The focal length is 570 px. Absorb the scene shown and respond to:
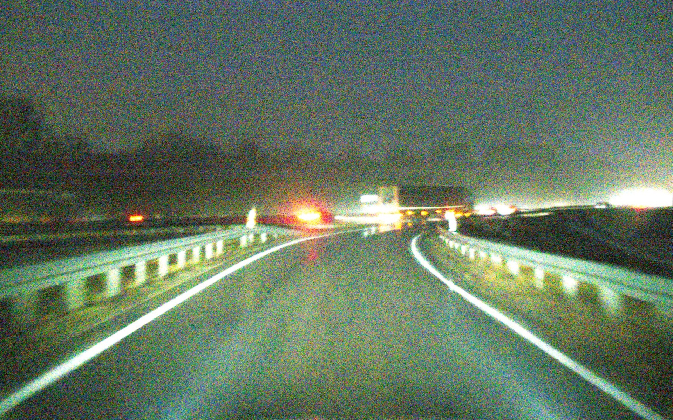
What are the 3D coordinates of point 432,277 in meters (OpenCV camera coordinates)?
(2.03, 1.52, 12.72)

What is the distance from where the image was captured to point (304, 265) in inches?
559

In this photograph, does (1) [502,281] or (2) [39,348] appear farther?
(1) [502,281]

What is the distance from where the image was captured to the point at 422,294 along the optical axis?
32.3ft

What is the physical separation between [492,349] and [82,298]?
6.58 m

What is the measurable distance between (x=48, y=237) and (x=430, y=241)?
772 inches

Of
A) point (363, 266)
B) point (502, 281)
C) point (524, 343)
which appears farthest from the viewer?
point (363, 266)

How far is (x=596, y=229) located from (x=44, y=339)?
96.5ft

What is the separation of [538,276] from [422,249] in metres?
9.55

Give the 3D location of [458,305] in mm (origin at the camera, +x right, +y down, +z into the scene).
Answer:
(1878, 1518, 9117)

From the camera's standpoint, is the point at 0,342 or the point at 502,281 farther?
the point at 502,281

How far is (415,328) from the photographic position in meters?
7.29

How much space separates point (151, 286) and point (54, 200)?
5256 cm

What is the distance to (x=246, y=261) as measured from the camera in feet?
49.9

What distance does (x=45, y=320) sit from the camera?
7223 mm

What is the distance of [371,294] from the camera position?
990 centimetres

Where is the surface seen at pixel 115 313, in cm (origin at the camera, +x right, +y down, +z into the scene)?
(-318, 143, 793)

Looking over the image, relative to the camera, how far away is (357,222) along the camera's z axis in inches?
1791

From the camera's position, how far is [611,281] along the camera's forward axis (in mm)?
7657

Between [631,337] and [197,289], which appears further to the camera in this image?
[197,289]

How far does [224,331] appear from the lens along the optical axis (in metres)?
6.81

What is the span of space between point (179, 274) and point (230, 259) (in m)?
3.54

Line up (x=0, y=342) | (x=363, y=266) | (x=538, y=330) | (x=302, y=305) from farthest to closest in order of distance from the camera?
(x=363, y=266), (x=302, y=305), (x=538, y=330), (x=0, y=342)
